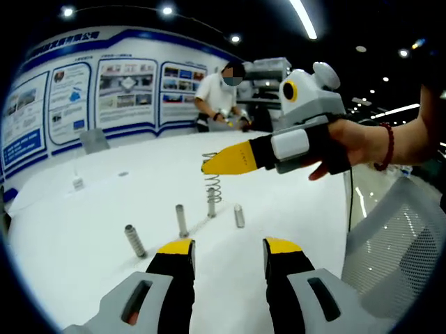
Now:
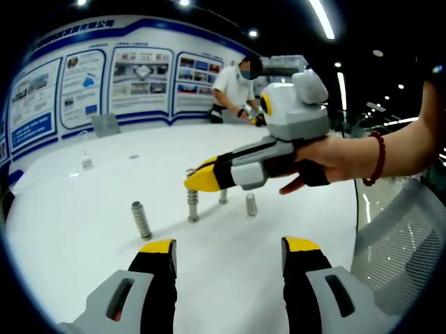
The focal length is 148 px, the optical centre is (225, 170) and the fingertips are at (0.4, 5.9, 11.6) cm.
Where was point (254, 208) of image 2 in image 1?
[242, 220]
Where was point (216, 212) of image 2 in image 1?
[205, 226]
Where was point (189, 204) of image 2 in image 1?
[178, 220]
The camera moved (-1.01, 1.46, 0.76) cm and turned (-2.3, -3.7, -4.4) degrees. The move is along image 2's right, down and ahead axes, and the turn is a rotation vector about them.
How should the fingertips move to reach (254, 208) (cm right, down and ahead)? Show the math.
Same point in image 1: (242, 220)
Lens distortion: small
Corrected for the turn = (242, 220) rotated by (2.3, 3.7, 4.4) degrees = (248, 215)
Shift in y = 215 - 208 = 7 px, too small to triangulate
Estimated depth ≈ 24.3 cm
Right of the camera ≈ 4.9 cm
Down from the camera ≈ 6.5 cm
Offset = (right, down, depth) - fingertips = (4.9, 6.5, 24.3) - (0.4, 5.9, 11.6) = (4.5, 0.6, 12.7) cm
Would closing now pinch that exact spot? no
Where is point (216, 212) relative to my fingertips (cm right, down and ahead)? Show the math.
Same point in image 1: (205, 226)
Lens distortion: small
Corrected for the turn = (205, 226) rotated by (2.3, 3.7, 4.4) degrees = (211, 218)
Shift in y = 218 - 212 = 6 px, too small to triangulate
Estimated depth ≈ 23.7 cm
Right of the camera ≈ -1.6 cm
Down from the camera ≈ 7.0 cm
Offset = (right, down, depth) - fingertips = (-1.6, 7.0, 23.7) - (0.4, 5.9, 11.6) = (-2.0, 1.1, 12.1) cm
Would closing now pinch that exact spot? no
